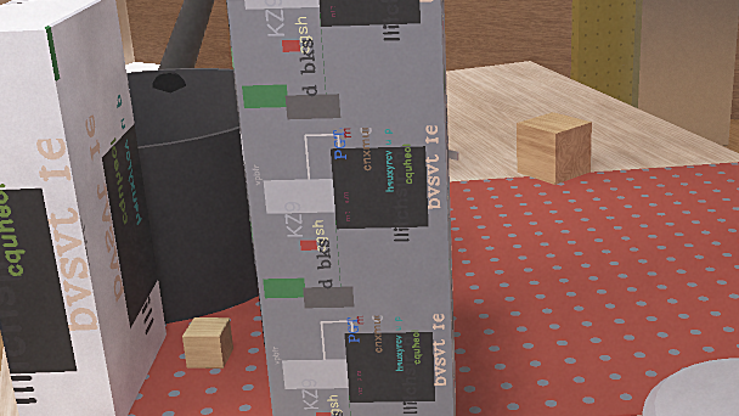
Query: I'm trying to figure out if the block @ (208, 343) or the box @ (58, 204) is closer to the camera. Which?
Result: box
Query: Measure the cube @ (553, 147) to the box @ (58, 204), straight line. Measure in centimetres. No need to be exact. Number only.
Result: 37
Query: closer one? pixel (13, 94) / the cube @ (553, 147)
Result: pixel (13, 94)
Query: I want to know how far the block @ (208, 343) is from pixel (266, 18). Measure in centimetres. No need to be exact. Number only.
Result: 20
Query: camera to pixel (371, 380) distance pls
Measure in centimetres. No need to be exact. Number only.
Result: 33
